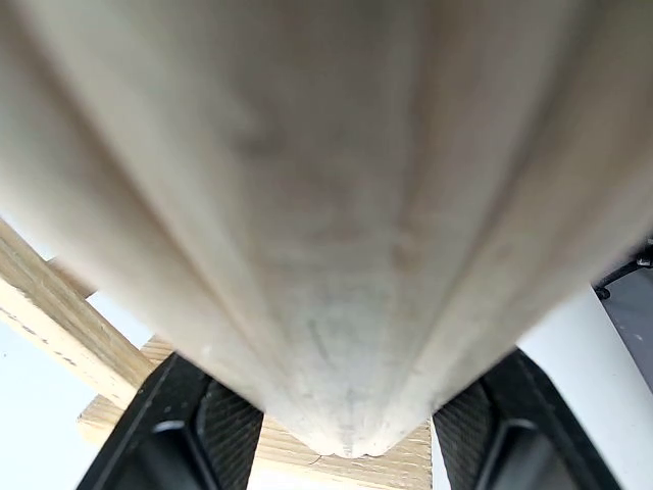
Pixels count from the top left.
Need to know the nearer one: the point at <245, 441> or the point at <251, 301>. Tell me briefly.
Closer: the point at <251, 301>
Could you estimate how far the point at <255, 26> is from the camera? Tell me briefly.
Close to 30 mm.
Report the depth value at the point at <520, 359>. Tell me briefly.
I'd estimate 61 mm.
